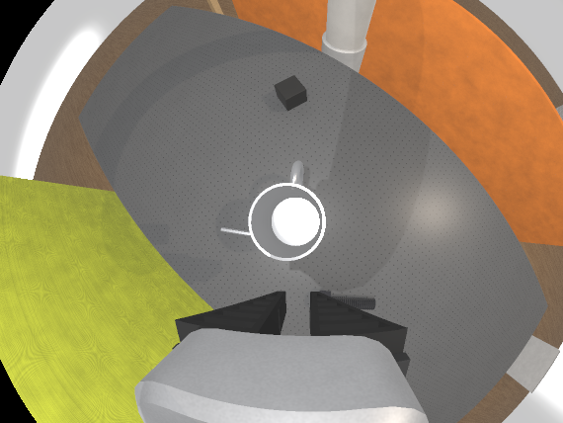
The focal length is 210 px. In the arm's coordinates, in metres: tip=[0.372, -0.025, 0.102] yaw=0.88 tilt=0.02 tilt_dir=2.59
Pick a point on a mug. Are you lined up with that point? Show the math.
Mug: at (287, 218)
Spot straight below the gripper: (306, 256)
Offset right in the picture ~ -0.028 m
Offset up in the picture ~ 0.059 m
Picture right, in the arm's axes = (cos(yaw), sin(yaw)) = (cos(0.88), sin(0.88)) = (0.637, 0.771)
Picture up, in the arm's axes = (-sin(yaw), cos(yaw)) = (-0.771, 0.637)
Move = offset right * picture right + offset up * picture up = -0.028 * (0.637, 0.771) + 0.059 * (-0.771, 0.637) = (-0.063, 0.016) m
Target = tip + move = (0.372, -0.025) + (-0.063, 0.016) = (0.309, -0.009) m
Length of the move = sqrt((-0.063)**2 + 0.016**2) = 0.065 m
Lined up (within 0.02 m)? 0.065 >= 0.02, so no
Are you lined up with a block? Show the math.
Block: at (290, 92)
Spot straight below the gripper: (306, 256)
Offset right in the picture ~ -0.023 m
Offset up in the picture ~ 0.255 m
Picture right, in the arm's axes = (cos(yaw), sin(yaw)) = (cos(0.88), sin(0.88)) = (0.637, 0.771)
Picture up, in the arm's axes = (-sin(yaw), cos(yaw)) = (-0.771, 0.637)
Move = offset right * picture right + offset up * picture up = -0.023 * (0.637, 0.771) + 0.255 * (-0.771, 0.637) = (-0.211, 0.145) m
Target = tip + move = (0.372, -0.025) + (-0.211, 0.145) = (0.161, 0.120) m
Length of the move = sqrt((-0.211)**2 + 0.145**2) = 0.256 m
Lined up (within 0.02 m)? 0.256 >= 0.02, so no
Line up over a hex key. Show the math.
Hex key: at (235, 231)
Spot straight below the gripper: (306, 256)
Offset right in the picture ~ -0.111 m
Offset up in the picture ~ 0.039 m
Picture right, in the arm's axes = (cos(yaw), sin(yaw)) = (cos(0.88), sin(0.88)) = (0.637, 0.771)
Picture up, in the arm's axes = (-sin(yaw), cos(yaw)) = (-0.771, 0.637)
Move = offset right * picture right + offset up * picture up = -0.111 * (0.637, 0.771) + 0.039 * (-0.771, 0.637) = (-0.101, -0.061) m
Target = tip + move = (0.372, -0.025) + (-0.101, -0.061) = (0.271, -0.086) m
Length of the move = sqrt((-0.101)**2 + (-0.061)**2) = 0.118 m
Lined up before moving (within 0.02 m)? 0.118 >= 0.02, so no
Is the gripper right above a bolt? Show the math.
Bolt: at (355, 301)
Spot straight below the gripper: (306, 256)
Offset right in the picture ~ 0.074 m
Offset up in the picture ~ -0.067 m
Picture right, in the arm's axes = (cos(yaw), sin(yaw)) = (cos(0.88), sin(0.88)) = (0.637, 0.771)
Picture up, in the arm's axes = (-sin(yaw), cos(yaw)) = (-0.771, 0.637)
Move = offset right * picture right + offset up * picture up = 0.074 * (0.637, 0.771) + (-0.067) * (-0.771, 0.637) = (0.099, 0.014) m
Target = tip + move = (0.372, -0.025) + (0.099, 0.014) = (0.471, -0.011) m
Length of the move = sqrt(0.099**2 + 0.014**2) = 0.100 m
Lined up (within 0.02 m)? 0.100 >= 0.02, so no
